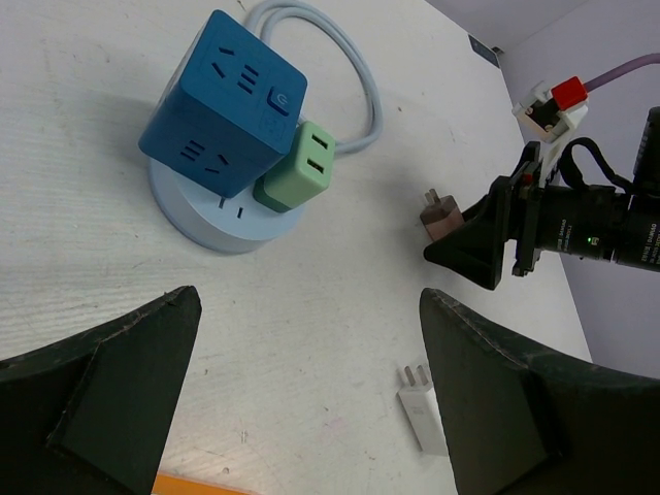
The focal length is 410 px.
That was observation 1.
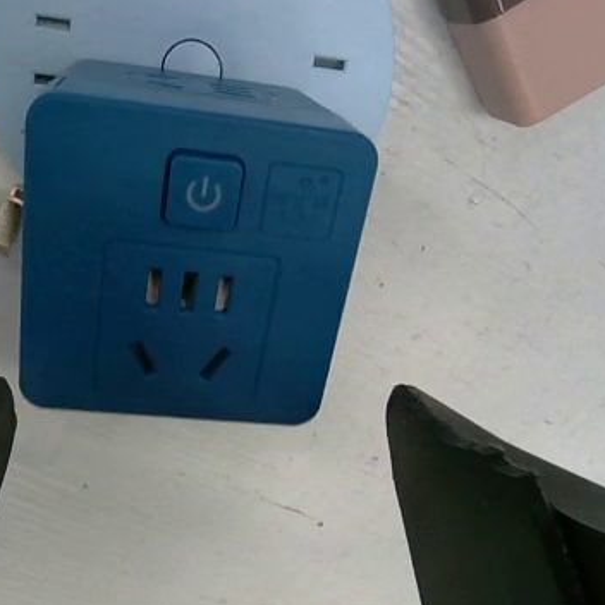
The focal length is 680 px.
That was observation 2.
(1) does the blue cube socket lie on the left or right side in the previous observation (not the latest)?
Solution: left
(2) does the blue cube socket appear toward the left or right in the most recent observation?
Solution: left
